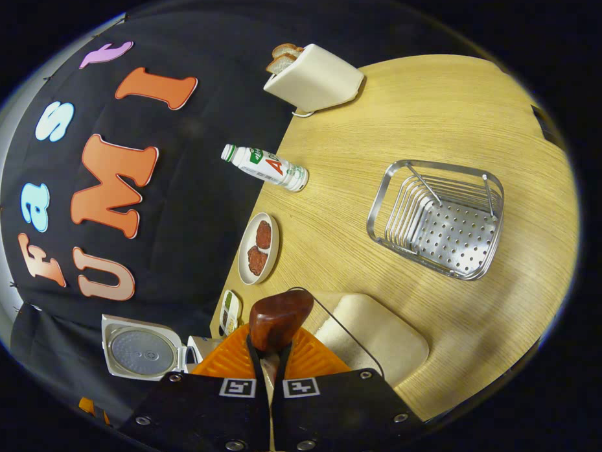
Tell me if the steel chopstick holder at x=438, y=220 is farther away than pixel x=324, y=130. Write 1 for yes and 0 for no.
0

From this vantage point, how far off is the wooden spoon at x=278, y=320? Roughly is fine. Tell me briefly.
I'd say 9 cm.

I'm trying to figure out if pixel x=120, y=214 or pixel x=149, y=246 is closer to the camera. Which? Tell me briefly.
Pixel x=120, y=214, by the look of it.

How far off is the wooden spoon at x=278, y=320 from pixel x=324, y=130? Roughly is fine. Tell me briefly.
I get 47 cm.

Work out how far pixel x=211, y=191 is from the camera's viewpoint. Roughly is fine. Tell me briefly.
65 cm, roughly.

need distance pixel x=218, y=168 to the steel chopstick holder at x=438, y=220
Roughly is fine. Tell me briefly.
roughly 65 cm

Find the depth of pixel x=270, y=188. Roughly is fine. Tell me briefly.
Pixel x=270, y=188 sits about 62 cm away.

